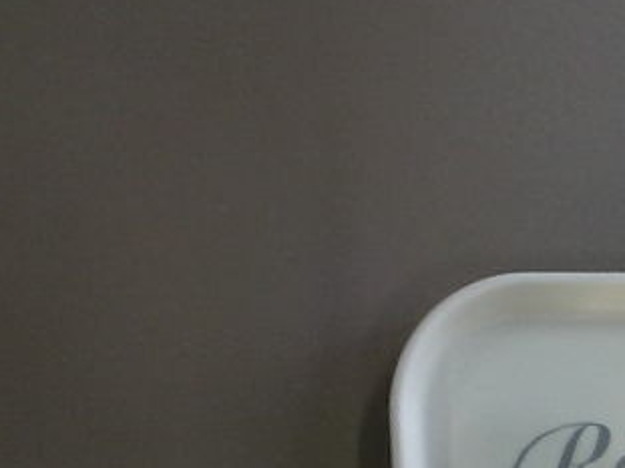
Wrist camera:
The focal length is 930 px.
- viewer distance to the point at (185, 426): 22.7 cm
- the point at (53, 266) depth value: 23.7 cm
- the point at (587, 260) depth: 24.2 cm
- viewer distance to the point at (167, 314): 23.5 cm
